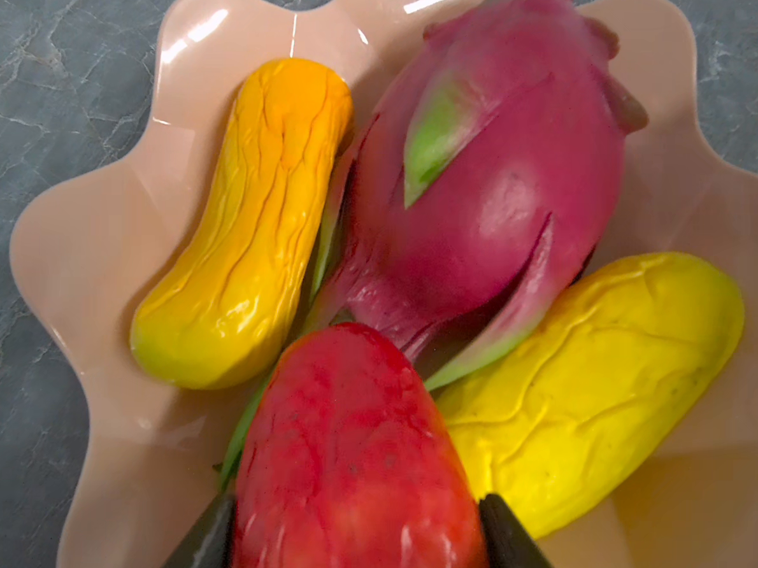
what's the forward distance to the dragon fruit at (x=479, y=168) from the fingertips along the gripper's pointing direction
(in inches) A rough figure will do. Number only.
2
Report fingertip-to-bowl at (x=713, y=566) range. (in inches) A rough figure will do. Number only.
4
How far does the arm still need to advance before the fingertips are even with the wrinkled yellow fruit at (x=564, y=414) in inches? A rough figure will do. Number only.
1
